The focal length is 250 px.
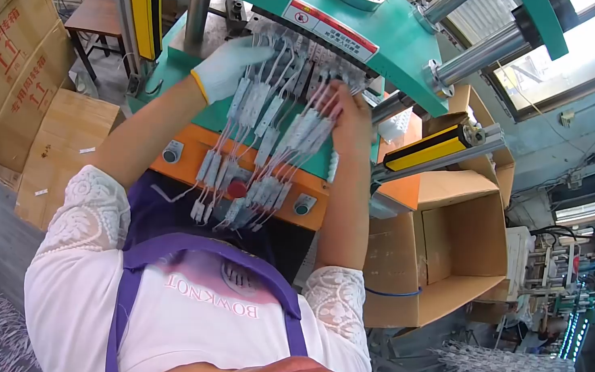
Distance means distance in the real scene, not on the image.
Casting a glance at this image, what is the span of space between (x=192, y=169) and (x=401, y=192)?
1.759 feet

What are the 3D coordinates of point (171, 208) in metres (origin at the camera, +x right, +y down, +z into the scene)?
(-0.314, 0.059, 0.566)

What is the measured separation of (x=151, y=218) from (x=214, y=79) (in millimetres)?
402

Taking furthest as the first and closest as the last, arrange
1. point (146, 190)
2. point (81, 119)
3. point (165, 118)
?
point (81, 119), point (146, 190), point (165, 118)

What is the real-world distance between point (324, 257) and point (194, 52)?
1.572 ft

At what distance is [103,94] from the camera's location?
3.256ft

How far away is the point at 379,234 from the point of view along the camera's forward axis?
2.571 ft

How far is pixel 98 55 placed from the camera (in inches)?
37.28

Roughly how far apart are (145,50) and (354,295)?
51.1 cm

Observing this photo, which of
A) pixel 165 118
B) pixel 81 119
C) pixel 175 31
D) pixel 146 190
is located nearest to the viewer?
pixel 165 118

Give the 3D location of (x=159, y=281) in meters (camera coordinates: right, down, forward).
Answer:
(-0.135, 0.099, 0.209)

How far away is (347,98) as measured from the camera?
1.269 feet

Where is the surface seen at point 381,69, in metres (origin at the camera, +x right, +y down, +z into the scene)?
(0.138, -0.183, 0.350)

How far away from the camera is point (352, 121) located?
1.266 ft

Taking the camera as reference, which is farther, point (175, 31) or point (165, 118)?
point (175, 31)

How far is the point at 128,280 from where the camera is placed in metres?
0.185

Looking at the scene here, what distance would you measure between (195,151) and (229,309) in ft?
1.034

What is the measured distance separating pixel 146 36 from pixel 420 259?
4.615 feet

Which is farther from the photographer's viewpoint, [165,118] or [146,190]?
[146,190]

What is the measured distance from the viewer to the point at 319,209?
1.832 feet

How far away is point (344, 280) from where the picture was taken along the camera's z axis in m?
0.381

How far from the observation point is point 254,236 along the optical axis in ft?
2.185
